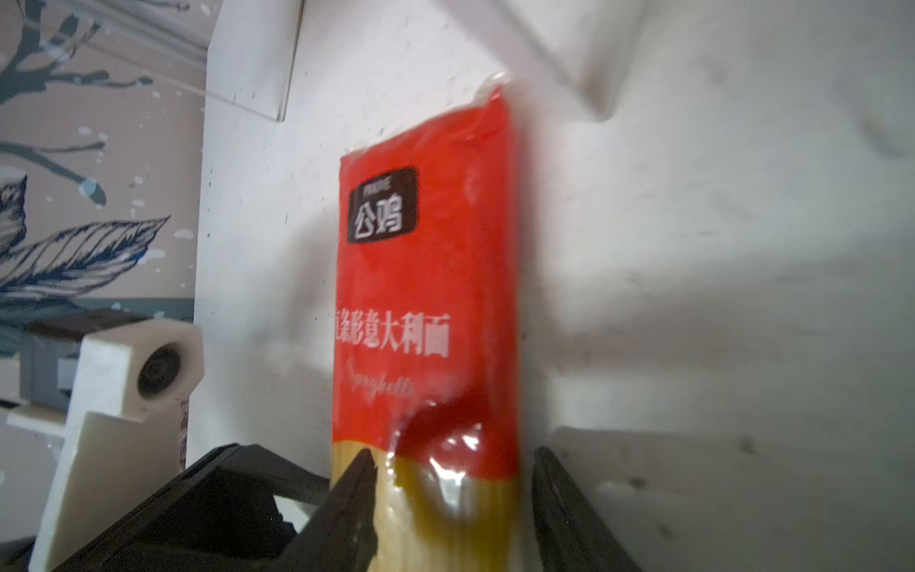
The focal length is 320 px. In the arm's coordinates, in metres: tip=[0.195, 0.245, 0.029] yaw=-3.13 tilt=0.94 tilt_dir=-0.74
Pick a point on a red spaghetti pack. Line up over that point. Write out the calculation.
Red spaghetti pack: at (427, 255)
Going straight down, the gripper lands at: (452, 464)
Gap right in the picture ≈ -0.003 m
Gap up in the picture ≈ 0.058 m
Picture right, in the arm's axes = (cos(yaw), sin(yaw)) = (cos(-3.13), sin(-3.13)) = (-1.000, -0.012)
Picture up, in the arm's axes = (-sin(yaw), cos(yaw)) = (0.012, -1.000)
Move = gap right × picture right + gap up × picture up = -0.003 × (-1.000, -0.012) + 0.058 × (0.012, -1.000) = (0.004, -0.058) m
Target = tip + move = (0.195, 0.245) + (0.004, -0.058) = (0.199, 0.187) m
Distance to move = √(0.004² + (-0.058)²) = 0.058 m
Lined up to begin with (within 0.02 m)? 0.058 ≥ 0.02, so no
